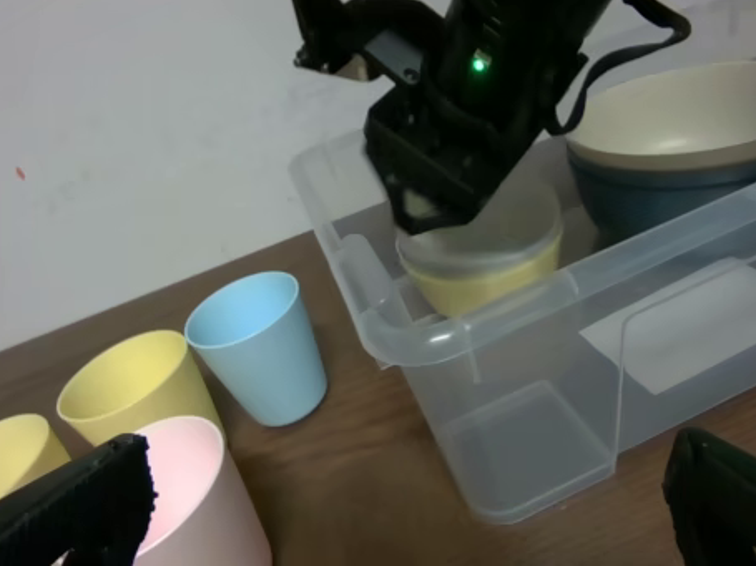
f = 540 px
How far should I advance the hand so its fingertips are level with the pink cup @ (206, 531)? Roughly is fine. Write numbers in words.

eight centimetres

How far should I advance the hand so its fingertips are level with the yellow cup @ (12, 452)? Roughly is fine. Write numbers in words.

sixteen centimetres

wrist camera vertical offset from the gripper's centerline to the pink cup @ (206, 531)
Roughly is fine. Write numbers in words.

down by twelve centimetres

